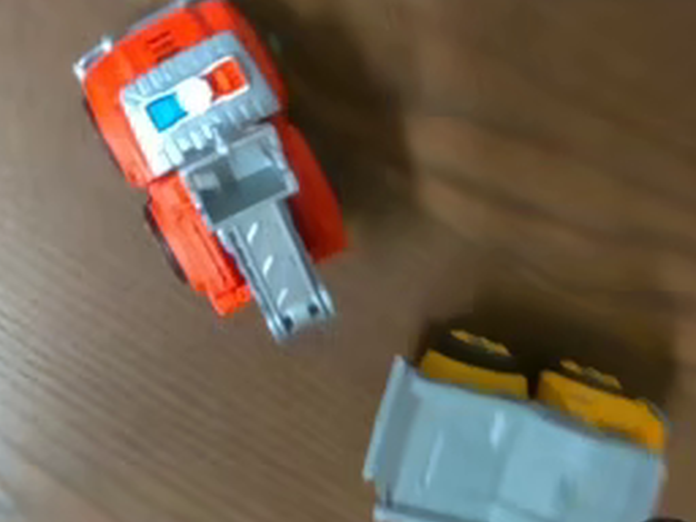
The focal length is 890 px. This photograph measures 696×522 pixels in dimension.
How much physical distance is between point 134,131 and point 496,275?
155 mm

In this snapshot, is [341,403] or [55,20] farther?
[341,403]

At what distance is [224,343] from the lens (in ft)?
1.068

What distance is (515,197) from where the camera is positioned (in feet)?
1.111

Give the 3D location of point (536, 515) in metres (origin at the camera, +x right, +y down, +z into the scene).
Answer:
(0.056, 0.077, 0.281)

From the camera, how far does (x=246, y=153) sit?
23.5 centimetres

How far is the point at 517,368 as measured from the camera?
32.5 centimetres

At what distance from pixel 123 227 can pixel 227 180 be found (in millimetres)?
92

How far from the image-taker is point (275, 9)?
0.314 meters

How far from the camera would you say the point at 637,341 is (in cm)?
35.4

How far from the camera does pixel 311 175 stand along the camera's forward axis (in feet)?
0.890

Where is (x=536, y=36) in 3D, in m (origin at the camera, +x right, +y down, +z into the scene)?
(0.066, -0.081, 0.332)

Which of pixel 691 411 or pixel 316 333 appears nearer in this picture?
pixel 316 333

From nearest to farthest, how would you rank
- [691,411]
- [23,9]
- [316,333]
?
[23,9] < [316,333] < [691,411]

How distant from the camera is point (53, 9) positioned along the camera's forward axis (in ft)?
0.981

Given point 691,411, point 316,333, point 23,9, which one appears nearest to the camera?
point 23,9

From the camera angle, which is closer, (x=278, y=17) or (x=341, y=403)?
(x=278, y=17)

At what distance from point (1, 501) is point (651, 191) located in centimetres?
26.9

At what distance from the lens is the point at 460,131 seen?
1.088 ft

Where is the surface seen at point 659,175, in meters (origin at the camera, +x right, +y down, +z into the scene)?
(0.112, -0.032, 0.348)

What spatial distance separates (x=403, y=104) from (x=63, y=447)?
0.585 feet

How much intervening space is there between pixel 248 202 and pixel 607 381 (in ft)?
0.542

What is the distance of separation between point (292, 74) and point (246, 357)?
105mm
